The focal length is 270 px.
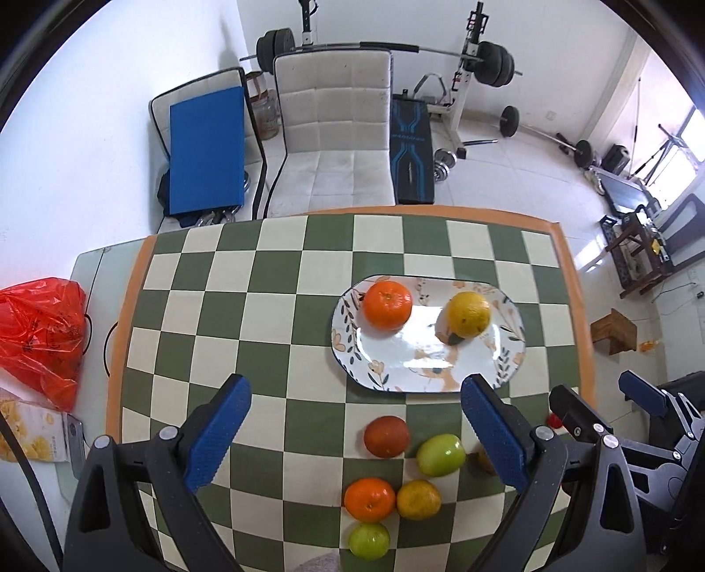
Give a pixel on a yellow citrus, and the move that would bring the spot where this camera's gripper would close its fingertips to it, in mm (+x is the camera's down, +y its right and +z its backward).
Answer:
(469,313), offset (-15, 145, -187)

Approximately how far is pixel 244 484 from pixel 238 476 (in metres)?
0.015

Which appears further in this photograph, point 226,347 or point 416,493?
point 226,347

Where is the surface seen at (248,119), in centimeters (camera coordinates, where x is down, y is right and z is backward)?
(-65.9, -38.9, -78.0)

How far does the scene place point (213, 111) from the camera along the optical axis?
2.175ft

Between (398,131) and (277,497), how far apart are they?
1.719 metres

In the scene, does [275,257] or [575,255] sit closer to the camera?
[275,257]

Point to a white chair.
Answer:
[334,131]

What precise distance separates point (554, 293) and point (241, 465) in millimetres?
589

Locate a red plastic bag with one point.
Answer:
(42,334)

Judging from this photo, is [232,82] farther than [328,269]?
Yes

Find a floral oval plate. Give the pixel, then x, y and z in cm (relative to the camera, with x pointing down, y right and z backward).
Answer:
(422, 369), at (9.7, 9.3, -35.0)

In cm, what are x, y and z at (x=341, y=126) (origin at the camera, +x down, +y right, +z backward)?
(-64.6, -4.9, -86.2)

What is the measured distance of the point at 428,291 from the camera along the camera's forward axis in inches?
15.08

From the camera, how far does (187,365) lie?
359 millimetres

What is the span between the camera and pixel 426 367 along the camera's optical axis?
0.351m

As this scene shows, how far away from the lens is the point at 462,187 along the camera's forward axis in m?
1.455

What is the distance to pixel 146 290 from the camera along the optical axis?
40.7 cm

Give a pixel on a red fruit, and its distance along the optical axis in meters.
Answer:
[387,435], 0.280 meters

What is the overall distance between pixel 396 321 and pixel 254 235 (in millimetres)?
287

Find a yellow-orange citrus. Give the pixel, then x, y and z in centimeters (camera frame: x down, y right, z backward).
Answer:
(419,498), at (23.9, 7.7, -25.0)

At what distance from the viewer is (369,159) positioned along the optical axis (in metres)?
0.930

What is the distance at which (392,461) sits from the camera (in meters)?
0.312
